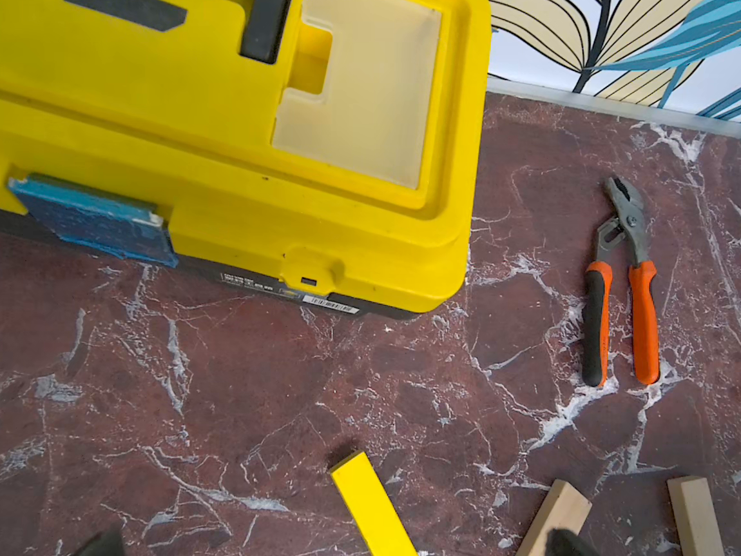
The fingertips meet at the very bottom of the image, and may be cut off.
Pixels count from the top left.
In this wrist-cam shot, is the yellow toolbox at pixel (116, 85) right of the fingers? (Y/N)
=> N.
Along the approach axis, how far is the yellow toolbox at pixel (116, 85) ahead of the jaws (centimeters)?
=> About 13.5 cm.
